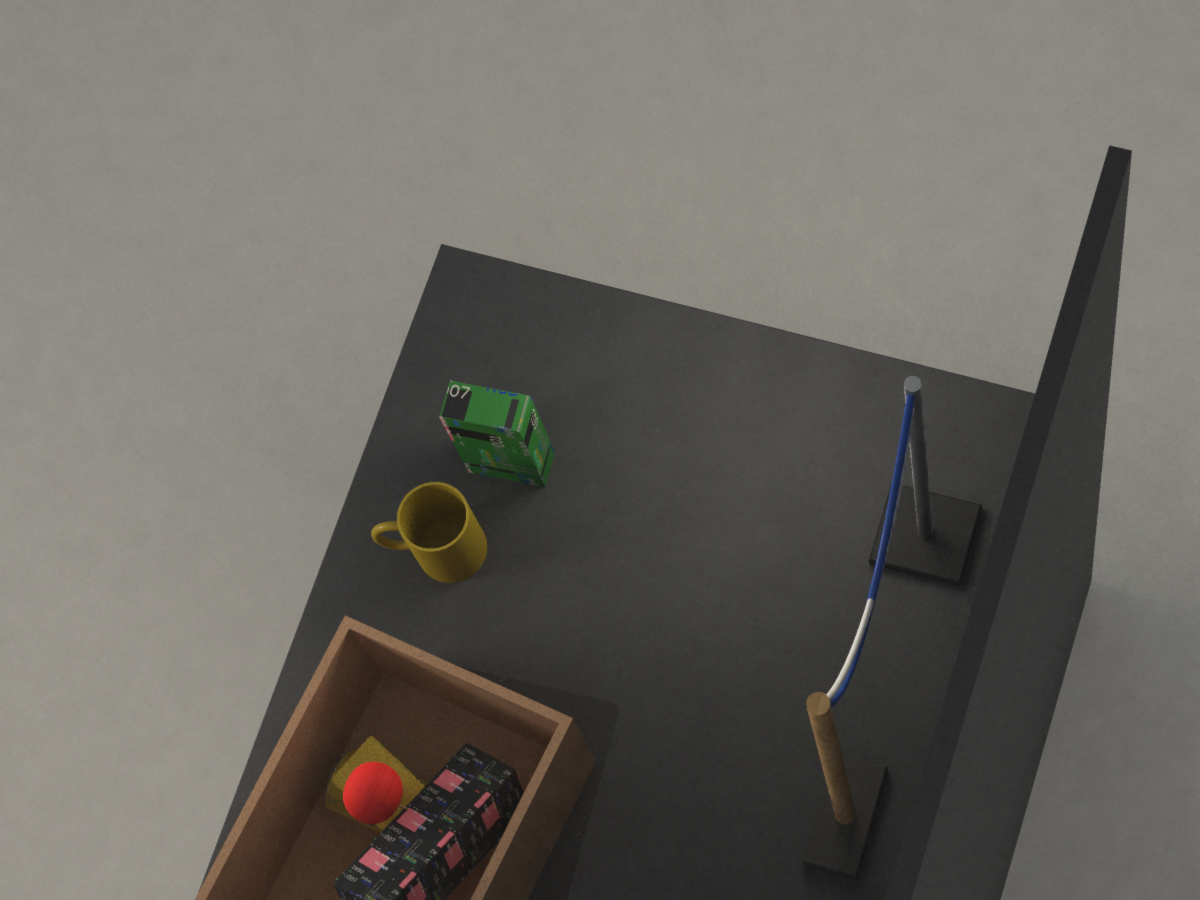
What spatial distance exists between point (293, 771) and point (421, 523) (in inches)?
12.67

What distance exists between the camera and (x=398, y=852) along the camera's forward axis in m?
2.693

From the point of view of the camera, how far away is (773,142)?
3.779 metres

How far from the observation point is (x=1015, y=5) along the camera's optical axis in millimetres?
3801

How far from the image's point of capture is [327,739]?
283.7 cm

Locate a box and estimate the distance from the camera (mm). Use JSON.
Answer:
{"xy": [497, 433], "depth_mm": 2839}

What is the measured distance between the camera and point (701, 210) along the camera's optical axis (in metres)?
3.758

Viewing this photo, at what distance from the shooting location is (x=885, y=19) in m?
3.821

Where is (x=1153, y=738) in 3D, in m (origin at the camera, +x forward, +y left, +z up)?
(3.419, -0.690, -0.359)

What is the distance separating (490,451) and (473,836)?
0.423 metres

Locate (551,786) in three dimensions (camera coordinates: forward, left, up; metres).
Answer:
(2.728, 0.048, -0.335)

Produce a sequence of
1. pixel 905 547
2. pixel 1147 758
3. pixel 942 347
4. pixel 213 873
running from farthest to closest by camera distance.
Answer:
pixel 942 347 > pixel 1147 758 > pixel 905 547 > pixel 213 873

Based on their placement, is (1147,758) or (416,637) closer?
(416,637)

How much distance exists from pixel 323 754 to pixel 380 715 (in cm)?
8.9

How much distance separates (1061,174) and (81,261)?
4.483ft

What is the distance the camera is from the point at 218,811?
139.91 inches

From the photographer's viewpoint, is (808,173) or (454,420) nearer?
(454,420)

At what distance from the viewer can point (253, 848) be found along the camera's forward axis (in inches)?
108.59
